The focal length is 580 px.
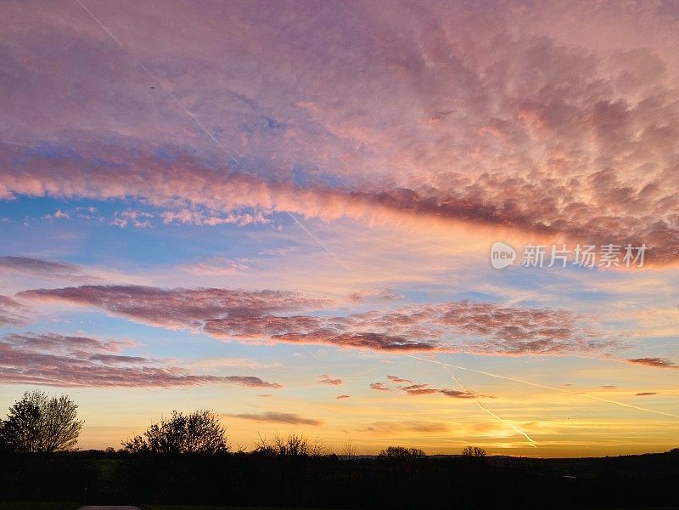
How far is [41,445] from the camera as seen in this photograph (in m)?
64.1

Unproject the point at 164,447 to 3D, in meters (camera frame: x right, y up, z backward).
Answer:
(-19.98, -21.91, -66.00)

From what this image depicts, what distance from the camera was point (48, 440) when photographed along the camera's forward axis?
212 feet

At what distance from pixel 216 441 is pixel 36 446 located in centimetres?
1942

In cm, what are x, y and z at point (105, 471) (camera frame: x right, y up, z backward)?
(-2675, -2471, -6625)

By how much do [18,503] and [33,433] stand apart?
22439mm

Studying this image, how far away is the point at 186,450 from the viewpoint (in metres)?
66.5

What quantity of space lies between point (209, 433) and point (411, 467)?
24339mm

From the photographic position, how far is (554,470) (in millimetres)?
70188

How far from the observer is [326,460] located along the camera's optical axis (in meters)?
67.9

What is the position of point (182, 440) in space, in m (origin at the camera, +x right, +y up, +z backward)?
(-18.07, -21.40, -66.81)

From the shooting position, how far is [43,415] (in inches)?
2569

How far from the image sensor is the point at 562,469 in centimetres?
7338

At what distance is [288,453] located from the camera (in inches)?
2638

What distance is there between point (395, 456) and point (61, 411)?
139ft

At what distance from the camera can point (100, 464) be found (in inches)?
2581
